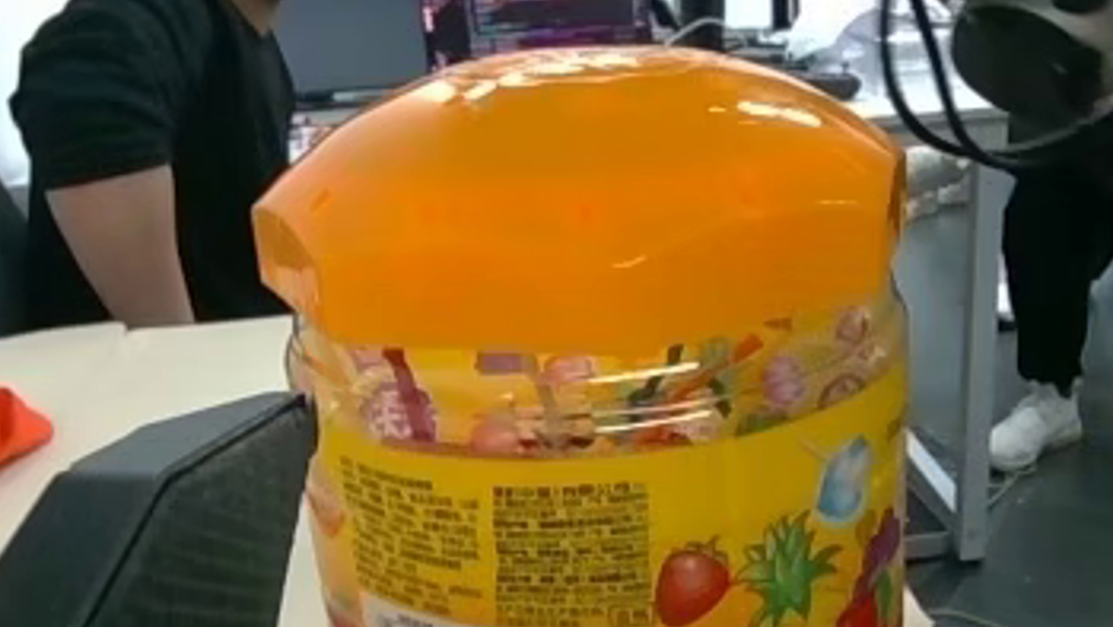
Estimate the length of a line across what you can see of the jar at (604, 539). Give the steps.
True size ≈ 11.7 cm
Endpoints: (316, 545), (901, 534)
Apparent size = √((901 - 316)² + (545 - 534)²) = 585 px
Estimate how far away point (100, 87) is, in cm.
98.1
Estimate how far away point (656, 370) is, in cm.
21.7
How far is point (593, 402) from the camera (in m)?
0.218
